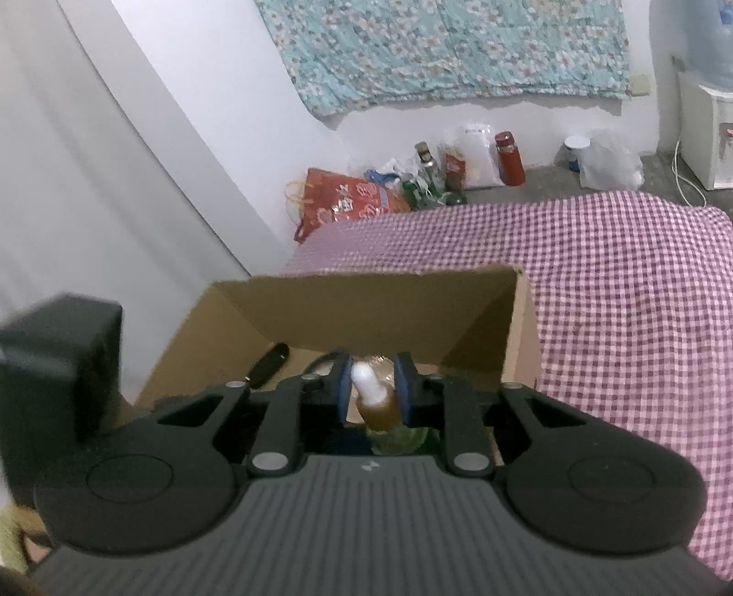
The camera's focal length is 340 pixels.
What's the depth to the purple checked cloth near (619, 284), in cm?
About 26.4 centimetres from the camera.
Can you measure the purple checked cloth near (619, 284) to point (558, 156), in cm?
My estimate is 111.6 centimetres.
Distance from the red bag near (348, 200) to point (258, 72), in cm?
62.5 centimetres
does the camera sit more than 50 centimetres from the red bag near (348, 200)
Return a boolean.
True
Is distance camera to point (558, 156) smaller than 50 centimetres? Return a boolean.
False
